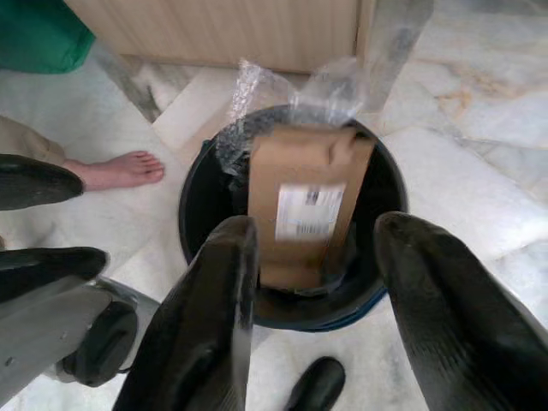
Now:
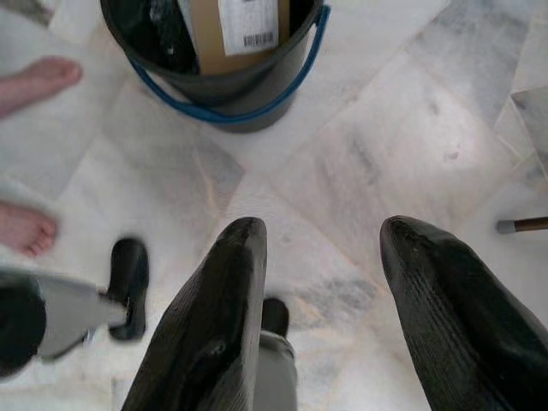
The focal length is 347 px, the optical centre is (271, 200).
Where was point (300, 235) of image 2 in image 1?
out of view
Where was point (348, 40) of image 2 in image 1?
hidden
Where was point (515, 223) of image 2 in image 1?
out of view
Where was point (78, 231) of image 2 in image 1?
hidden
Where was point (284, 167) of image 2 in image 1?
[313, 344]
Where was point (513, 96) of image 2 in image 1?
out of view
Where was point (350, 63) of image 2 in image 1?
hidden
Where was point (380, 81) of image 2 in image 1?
hidden
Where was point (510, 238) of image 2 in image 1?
out of view
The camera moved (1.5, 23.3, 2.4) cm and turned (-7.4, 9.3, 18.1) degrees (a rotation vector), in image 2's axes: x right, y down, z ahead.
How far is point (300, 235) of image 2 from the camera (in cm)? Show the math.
Match in image 1: out of view, so can't triangulate
Depth by eye ≈ 66.3 cm
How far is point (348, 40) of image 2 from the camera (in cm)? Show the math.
Match in image 1: hidden, so can't triangulate
Depth by eye ≈ 68.9 cm
